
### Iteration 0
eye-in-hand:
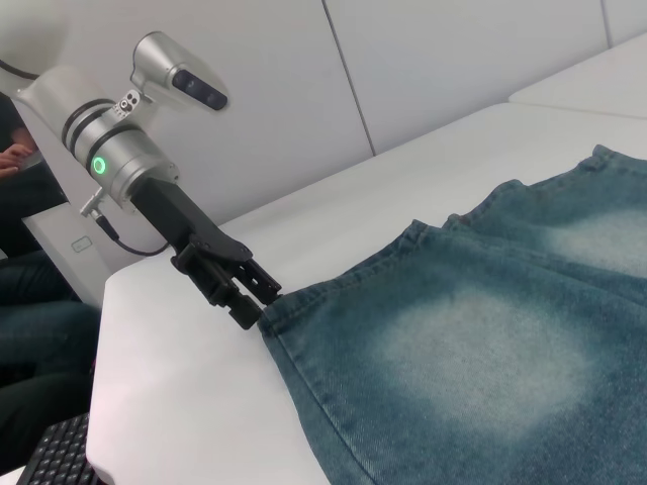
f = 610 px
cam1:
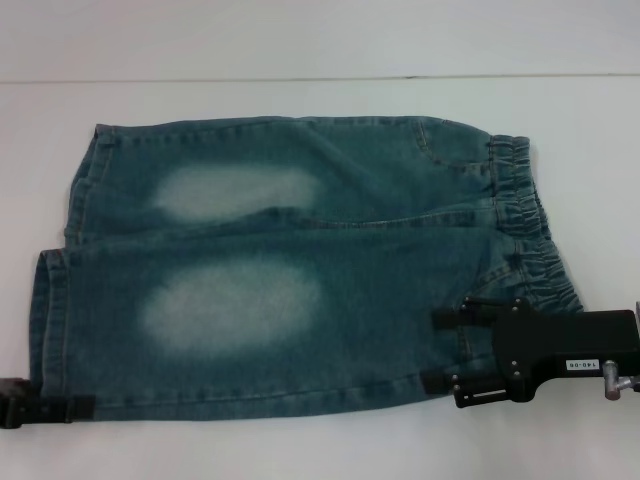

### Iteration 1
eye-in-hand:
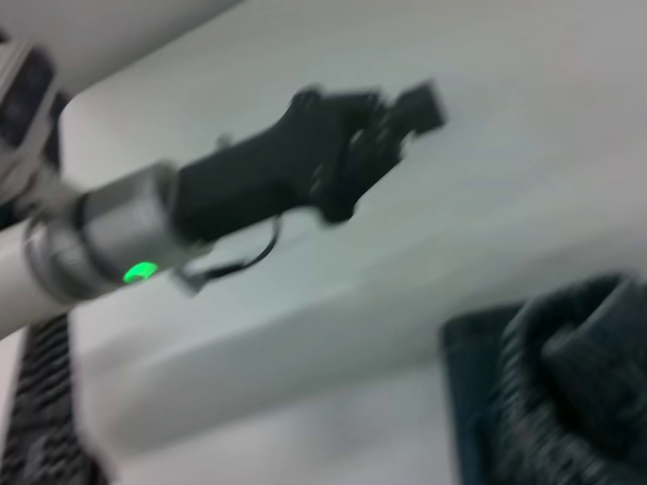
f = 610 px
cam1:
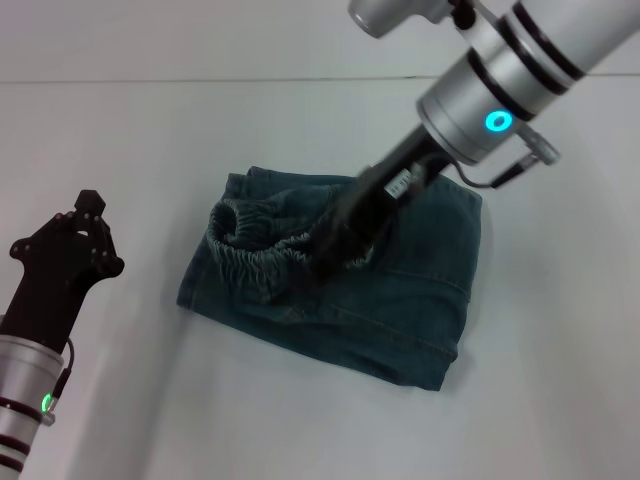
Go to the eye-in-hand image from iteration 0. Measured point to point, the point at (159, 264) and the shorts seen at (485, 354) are twenty inches apart.
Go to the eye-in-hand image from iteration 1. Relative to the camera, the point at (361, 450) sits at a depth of thirteen inches.
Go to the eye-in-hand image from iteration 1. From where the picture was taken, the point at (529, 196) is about fifteen inches away.
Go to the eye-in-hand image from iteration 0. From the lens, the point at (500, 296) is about seventeen inches away.
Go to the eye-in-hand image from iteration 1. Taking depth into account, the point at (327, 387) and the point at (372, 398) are one inch apart.
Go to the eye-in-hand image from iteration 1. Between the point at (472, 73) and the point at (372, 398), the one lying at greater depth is the point at (472, 73).
